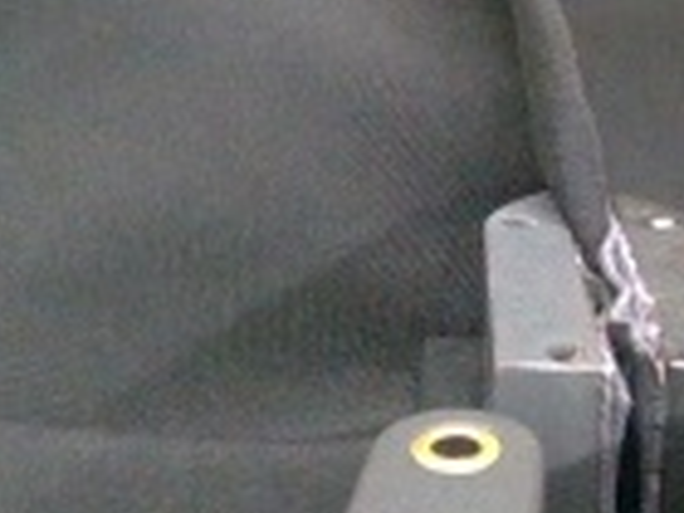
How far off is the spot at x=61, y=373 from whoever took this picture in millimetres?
132 millimetres.
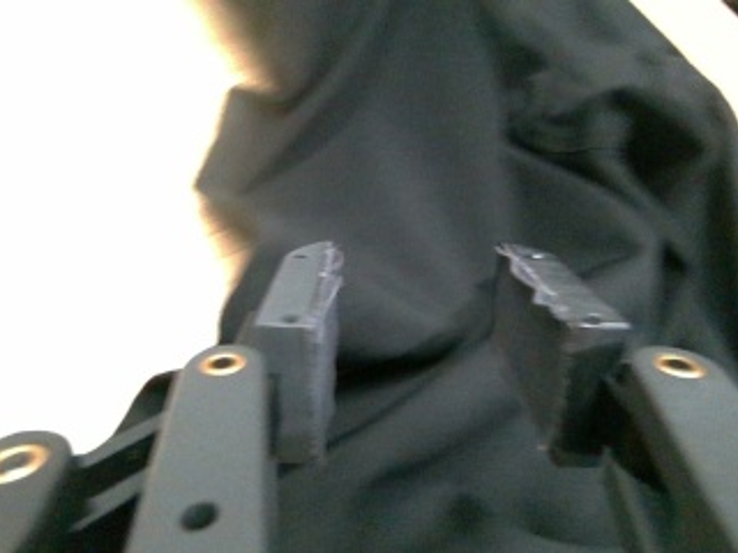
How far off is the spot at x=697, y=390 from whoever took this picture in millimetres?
67 millimetres.
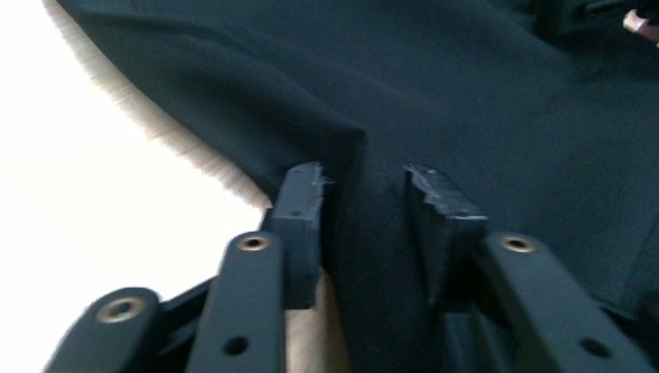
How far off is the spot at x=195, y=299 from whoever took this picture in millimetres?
64 millimetres.
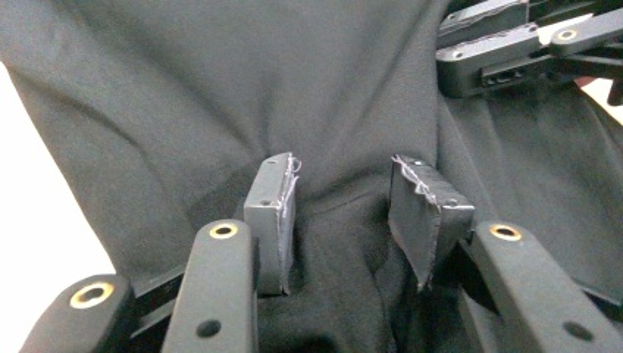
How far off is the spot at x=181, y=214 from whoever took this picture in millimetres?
115 millimetres.
